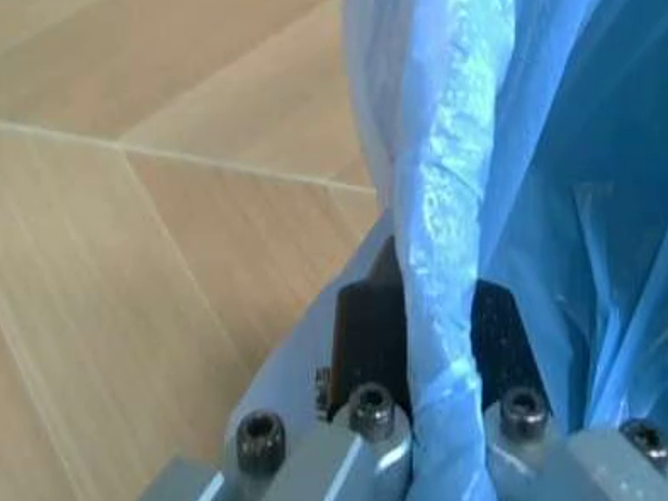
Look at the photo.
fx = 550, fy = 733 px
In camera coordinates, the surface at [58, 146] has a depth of 534 millimetres.
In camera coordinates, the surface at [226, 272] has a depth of 498 millimetres.
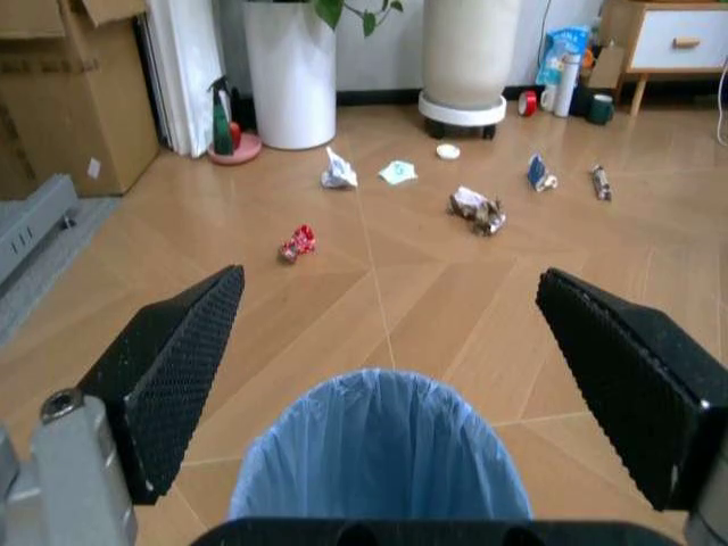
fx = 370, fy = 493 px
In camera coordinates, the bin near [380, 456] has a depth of 411 millimetres.
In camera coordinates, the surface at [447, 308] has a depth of 846 millimetres.
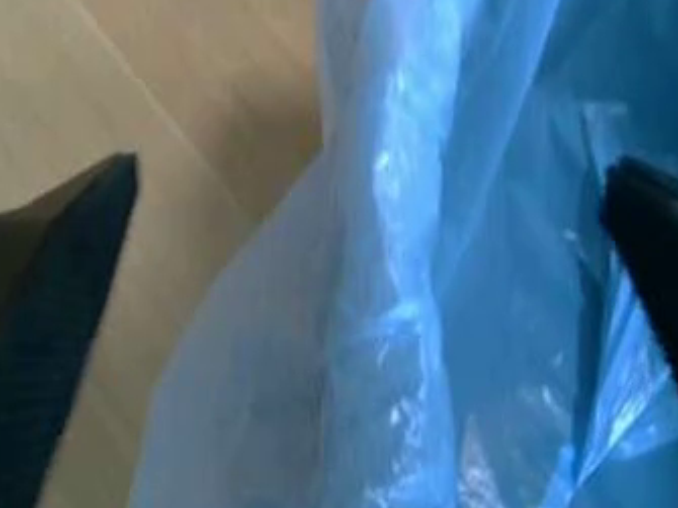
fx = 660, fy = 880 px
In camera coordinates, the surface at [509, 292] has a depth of 306 millimetres.
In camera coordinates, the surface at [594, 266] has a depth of 311 millimetres.
